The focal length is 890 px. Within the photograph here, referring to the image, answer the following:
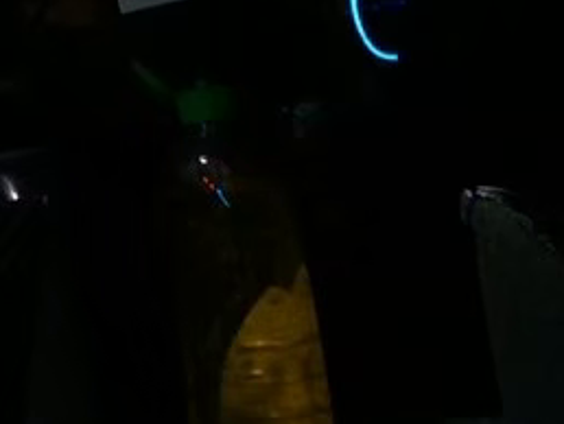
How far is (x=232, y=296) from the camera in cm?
47.4

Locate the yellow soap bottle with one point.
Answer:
(278, 420)

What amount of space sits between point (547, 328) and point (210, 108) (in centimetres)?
37.4

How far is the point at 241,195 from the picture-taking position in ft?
1.499

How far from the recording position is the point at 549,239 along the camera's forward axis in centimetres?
9.1

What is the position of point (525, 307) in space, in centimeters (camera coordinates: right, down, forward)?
(2.5, 0.9, 9.6)

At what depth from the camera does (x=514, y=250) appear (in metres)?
0.097

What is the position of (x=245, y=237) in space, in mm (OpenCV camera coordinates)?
(-19, 12, 460)

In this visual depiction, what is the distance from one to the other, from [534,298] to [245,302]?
38.5 cm

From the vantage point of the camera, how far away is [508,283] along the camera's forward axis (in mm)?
99

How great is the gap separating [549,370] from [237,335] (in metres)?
0.397

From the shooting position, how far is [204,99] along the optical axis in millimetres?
454

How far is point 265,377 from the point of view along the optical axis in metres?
0.481

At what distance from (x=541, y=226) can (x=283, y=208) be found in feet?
1.211

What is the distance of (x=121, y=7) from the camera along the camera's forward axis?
0.521m
